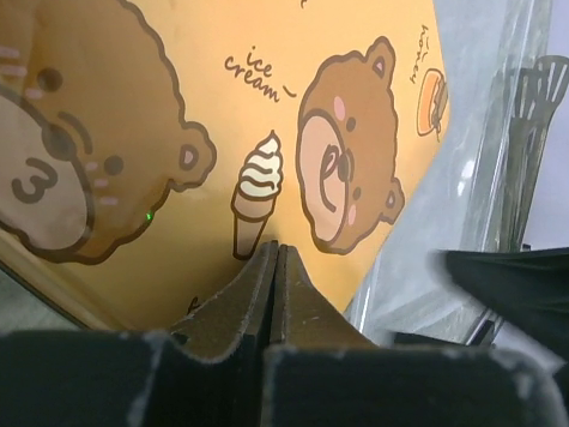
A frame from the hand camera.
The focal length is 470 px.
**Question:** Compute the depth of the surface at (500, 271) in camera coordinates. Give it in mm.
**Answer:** 192mm

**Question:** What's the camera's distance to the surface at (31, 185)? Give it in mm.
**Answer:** 91mm

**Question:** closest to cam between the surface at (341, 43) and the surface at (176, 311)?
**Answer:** the surface at (176, 311)

